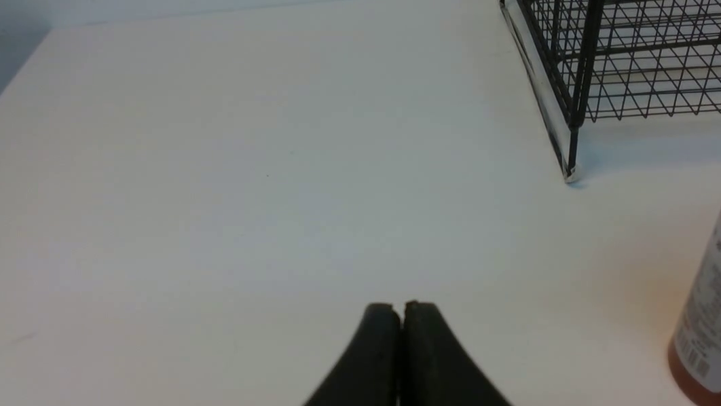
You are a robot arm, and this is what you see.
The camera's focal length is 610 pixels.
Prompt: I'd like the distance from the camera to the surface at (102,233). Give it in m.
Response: 0.377m

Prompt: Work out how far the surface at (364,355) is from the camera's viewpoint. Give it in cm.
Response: 9.3cm

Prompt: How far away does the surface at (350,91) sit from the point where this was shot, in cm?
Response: 46.4cm

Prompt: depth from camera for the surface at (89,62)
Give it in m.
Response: 0.544m

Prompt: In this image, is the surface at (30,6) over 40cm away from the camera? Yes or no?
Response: yes

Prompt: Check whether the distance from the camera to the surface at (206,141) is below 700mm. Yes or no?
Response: yes

